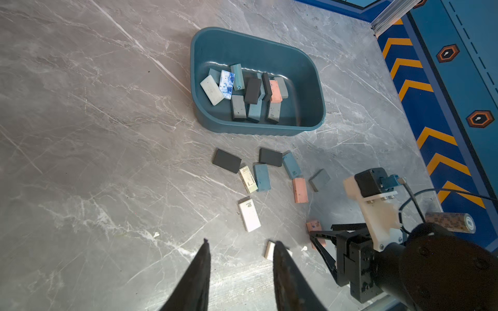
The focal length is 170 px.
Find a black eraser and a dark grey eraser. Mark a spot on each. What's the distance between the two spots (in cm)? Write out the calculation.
Black eraser: at (225, 160), depth ~ 29.4 cm
Dark grey eraser: at (253, 86), depth ~ 33.0 cm
Gap in the image plane ~ 13.7 cm
Depth gap = 33.0 - 29.4 = 3.6 cm
Straight-line distance = sqrt(gap in the image plane**2 + depth gap**2) = sqrt(13.7**2 + 3.6**2) = 14.2 cm
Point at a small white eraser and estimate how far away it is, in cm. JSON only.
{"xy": [248, 211], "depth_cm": 28.6}
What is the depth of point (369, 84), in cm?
51.7
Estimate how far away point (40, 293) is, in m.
0.192
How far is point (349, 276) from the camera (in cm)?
22.1
